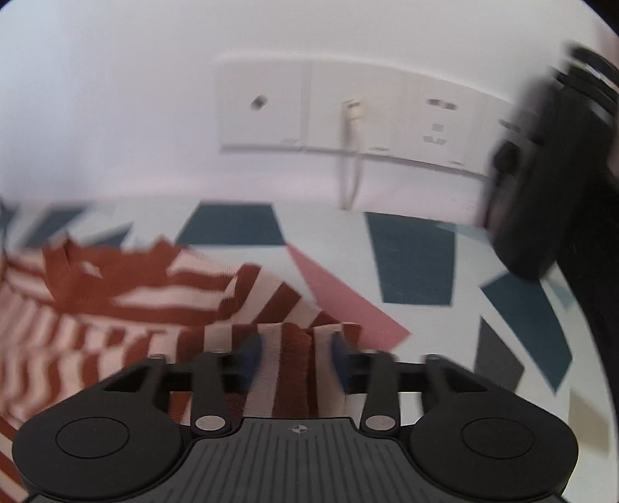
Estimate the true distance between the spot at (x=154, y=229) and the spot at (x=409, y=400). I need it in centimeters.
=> 27.2
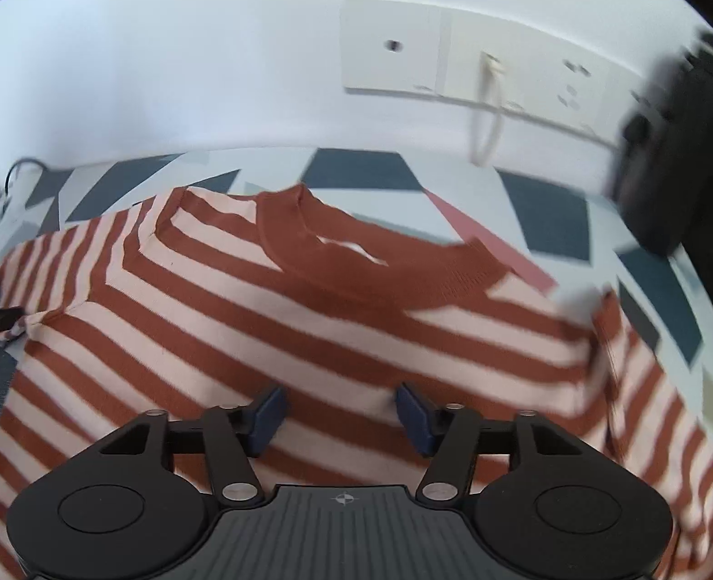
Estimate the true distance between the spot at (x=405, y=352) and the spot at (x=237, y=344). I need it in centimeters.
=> 9.1
